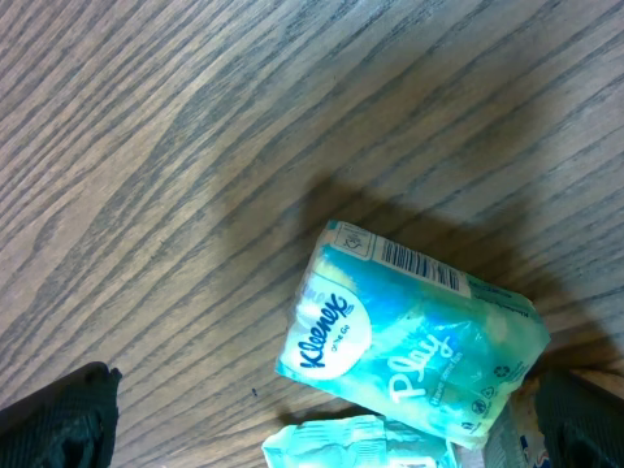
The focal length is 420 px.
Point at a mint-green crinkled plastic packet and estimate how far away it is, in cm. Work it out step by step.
Pixel: (414, 339)
Opposite edges: (298, 292), (519, 384)
Apparent span = sqrt((519 - 298)^2 + (384 - 292)^2) = 239 px
Real span: about 7.4 cm
Distance = focal length * real span / apparent span = 420 * 7.4 / 239 = 13.0 cm
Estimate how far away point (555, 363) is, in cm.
15.4
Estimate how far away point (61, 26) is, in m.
0.135
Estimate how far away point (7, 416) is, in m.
0.067
